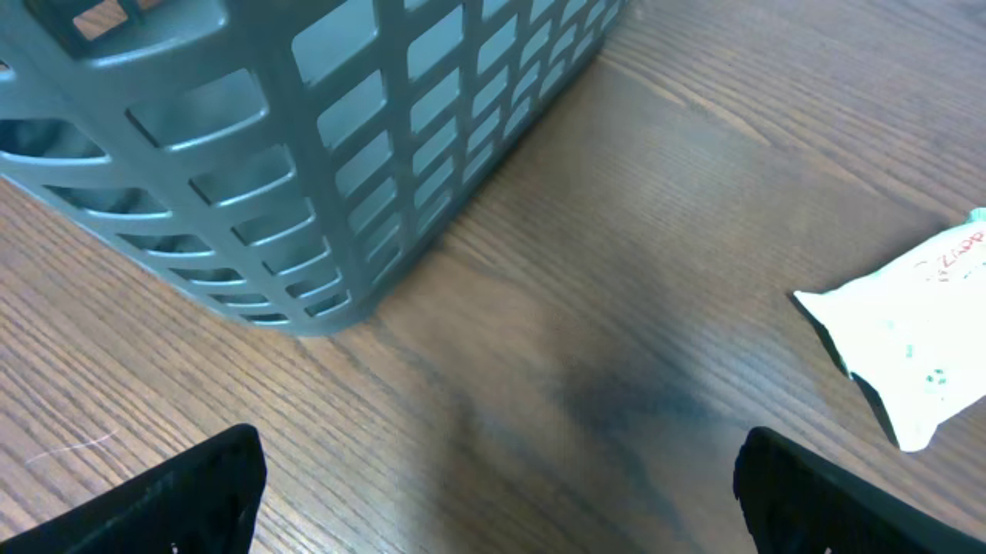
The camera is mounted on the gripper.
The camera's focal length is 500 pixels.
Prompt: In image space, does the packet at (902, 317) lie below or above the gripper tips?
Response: Above

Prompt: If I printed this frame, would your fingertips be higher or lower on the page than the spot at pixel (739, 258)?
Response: Lower

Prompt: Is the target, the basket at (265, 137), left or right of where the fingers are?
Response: Left

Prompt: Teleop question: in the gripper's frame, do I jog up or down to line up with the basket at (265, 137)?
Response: Up

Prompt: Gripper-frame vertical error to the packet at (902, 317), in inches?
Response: Down by 2 in

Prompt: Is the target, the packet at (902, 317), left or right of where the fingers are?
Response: Right

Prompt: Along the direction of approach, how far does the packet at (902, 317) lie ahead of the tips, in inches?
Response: About 6 in

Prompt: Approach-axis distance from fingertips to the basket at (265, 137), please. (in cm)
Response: About 4 cm

